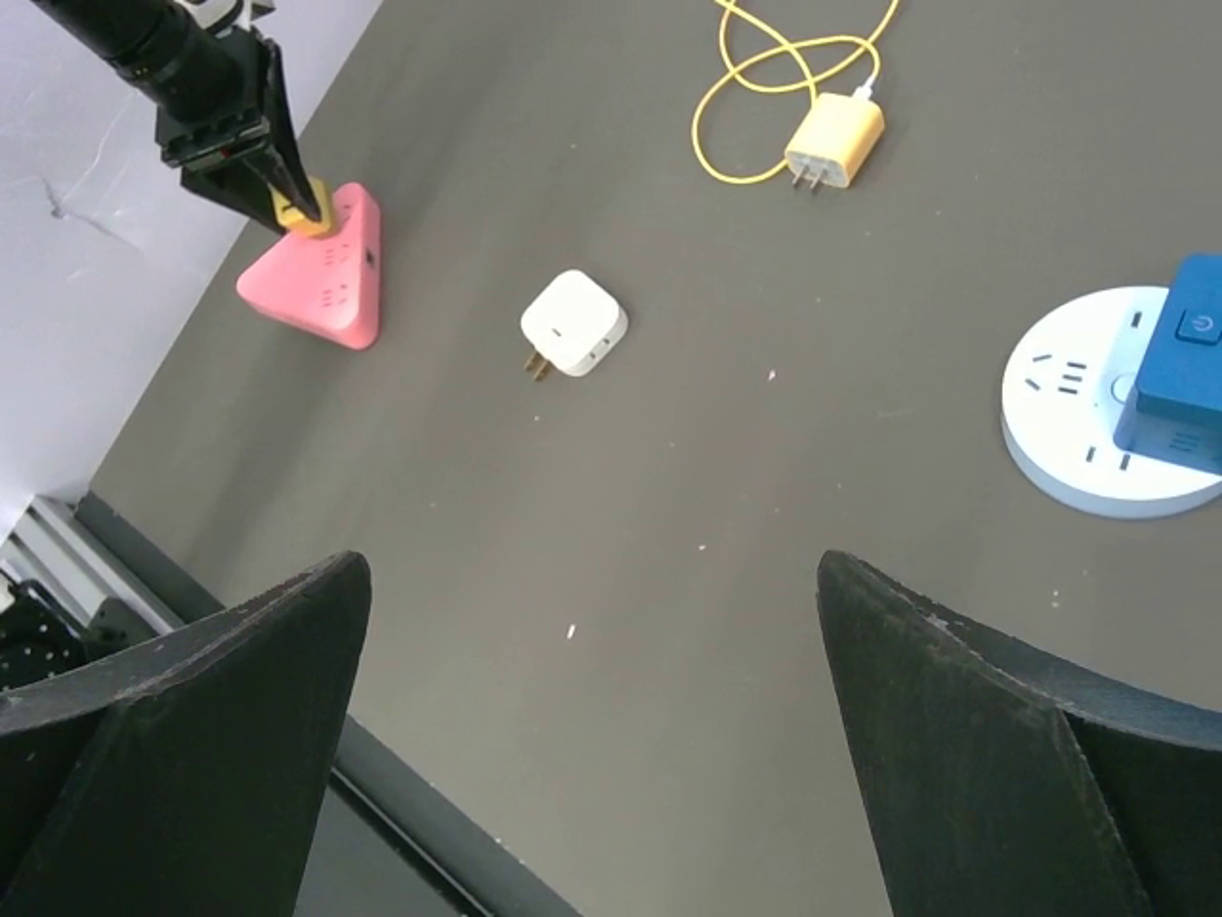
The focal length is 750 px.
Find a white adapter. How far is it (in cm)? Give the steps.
Position in the image: (575, 321)
Edges: (534, 363), (606, 292)
Size in the image = sqrt((606 - 534)^2 + (363 - 292)^2) = 101 px
True size: about 6.9 cm
Distance = focal length * true size / size in the image = 750 * 6.9 / 101 = 51.2 cm
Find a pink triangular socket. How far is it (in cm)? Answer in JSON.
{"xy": [316, 287], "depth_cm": 57.9}
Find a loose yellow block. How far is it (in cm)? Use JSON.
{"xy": [323, 222], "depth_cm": 57.9}
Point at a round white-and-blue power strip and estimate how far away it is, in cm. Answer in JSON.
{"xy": [1089, 430], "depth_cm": 32.0}
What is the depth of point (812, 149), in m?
0.44
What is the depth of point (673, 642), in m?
0.40
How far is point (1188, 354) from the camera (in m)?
0.26
